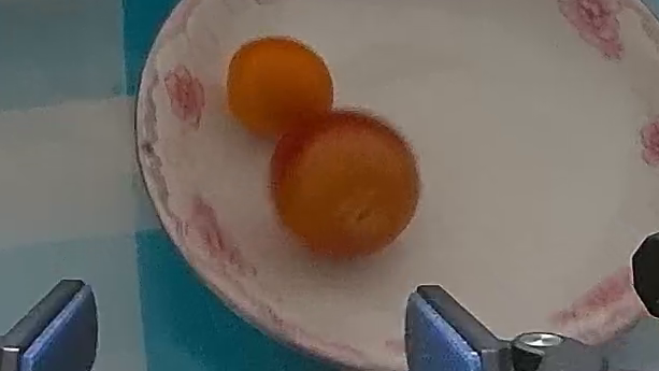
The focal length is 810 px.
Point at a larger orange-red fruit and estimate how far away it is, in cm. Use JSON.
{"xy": [344, 177], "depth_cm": 21.8}
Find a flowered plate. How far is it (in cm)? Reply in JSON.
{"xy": [547, 104], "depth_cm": 27.1}
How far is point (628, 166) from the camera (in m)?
0.249
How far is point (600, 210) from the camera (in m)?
0.244
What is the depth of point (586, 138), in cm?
26.1
